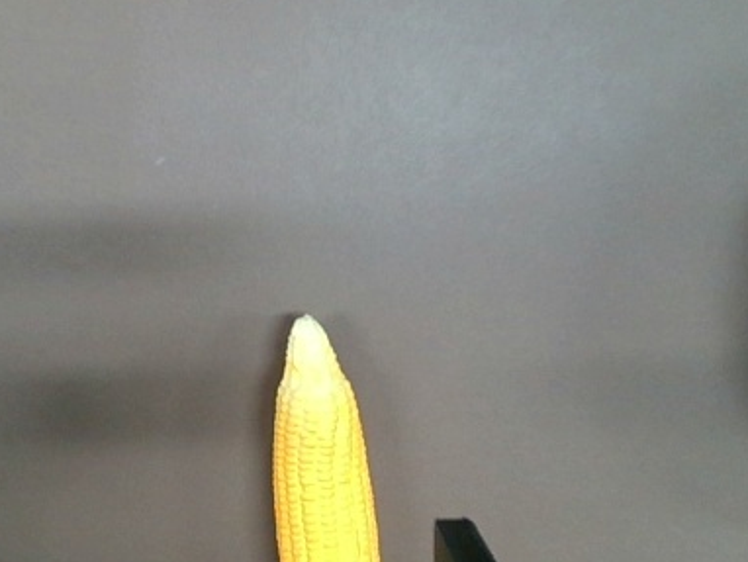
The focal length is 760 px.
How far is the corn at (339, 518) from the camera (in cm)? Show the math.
Real size ≈ 4.7 cm
Edges: (274, 524), (377, 515)
Size in the image = sqrt((377 - 274)^2 + (524 - 515)^2) = 103 px
Depth = focal length * real size / size in the image = 760 * 4.7 / 103 = 34.7 cm
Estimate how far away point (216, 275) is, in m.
0.366
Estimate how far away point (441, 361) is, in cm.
37.4
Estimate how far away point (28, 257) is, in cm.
36.4
